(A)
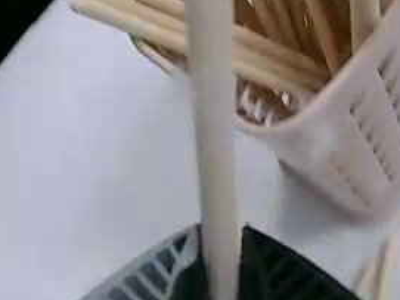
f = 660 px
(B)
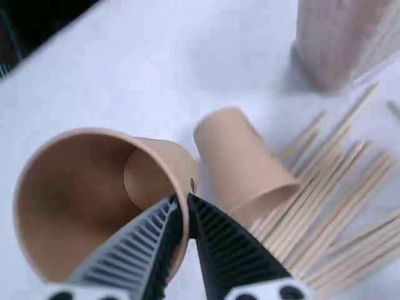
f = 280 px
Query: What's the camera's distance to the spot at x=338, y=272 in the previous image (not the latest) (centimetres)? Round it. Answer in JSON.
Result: {"result_cm": 33}
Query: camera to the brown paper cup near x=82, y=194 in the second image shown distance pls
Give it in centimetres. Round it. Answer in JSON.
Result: {"result_cm": 17}
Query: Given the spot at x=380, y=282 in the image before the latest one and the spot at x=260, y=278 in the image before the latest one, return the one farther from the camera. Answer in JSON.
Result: {"result": "spot at x=380, y=282 in the image before the latest one"}
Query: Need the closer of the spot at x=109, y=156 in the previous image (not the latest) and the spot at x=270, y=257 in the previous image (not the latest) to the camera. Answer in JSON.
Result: {"result": "spot at x=270, y=257 in the previous image (not the latest)"}
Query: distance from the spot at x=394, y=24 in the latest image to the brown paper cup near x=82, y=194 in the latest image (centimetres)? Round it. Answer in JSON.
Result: {"result_cm": 24}
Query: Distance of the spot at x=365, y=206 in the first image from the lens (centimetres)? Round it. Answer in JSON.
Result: {"result_cm": 30}
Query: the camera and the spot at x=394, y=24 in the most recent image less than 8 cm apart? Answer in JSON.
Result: {"result": false}
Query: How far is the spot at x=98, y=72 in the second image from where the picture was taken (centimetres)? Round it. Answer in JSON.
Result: {"result_cm": 36}
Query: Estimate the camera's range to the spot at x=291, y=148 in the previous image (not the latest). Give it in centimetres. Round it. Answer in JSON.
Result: {"result_cm": 21}
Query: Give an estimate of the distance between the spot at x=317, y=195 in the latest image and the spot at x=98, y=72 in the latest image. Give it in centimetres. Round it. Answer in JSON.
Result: {"result_cm": 29}
